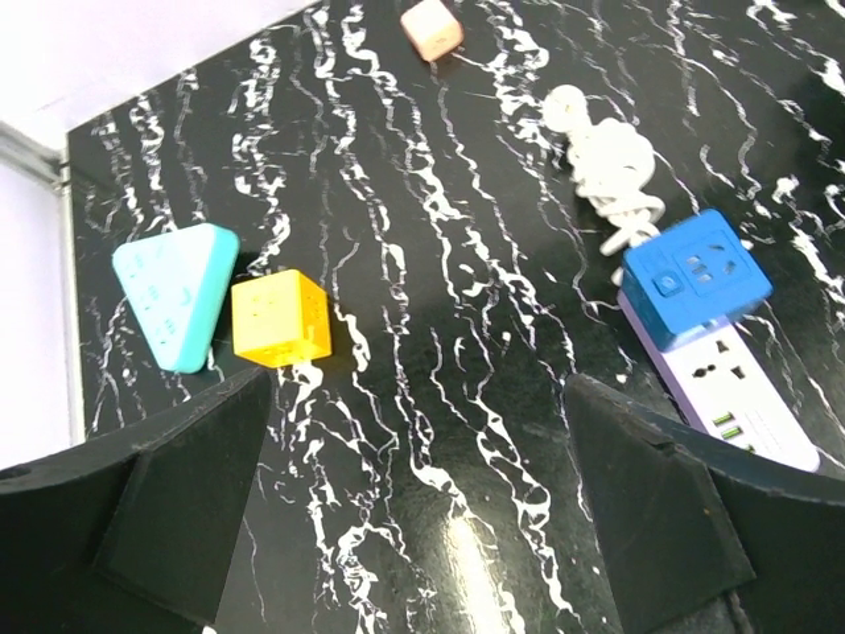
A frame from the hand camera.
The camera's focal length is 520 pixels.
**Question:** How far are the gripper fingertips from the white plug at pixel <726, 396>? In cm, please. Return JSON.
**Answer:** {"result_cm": 26.5}

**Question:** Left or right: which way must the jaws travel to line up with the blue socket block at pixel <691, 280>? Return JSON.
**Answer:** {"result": "right"}

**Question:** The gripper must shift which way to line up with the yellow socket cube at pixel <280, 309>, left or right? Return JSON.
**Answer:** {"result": "left"}

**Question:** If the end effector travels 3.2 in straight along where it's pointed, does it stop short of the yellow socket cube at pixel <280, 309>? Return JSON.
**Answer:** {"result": true}

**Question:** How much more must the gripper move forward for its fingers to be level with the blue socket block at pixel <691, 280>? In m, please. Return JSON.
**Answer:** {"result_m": 0.126}

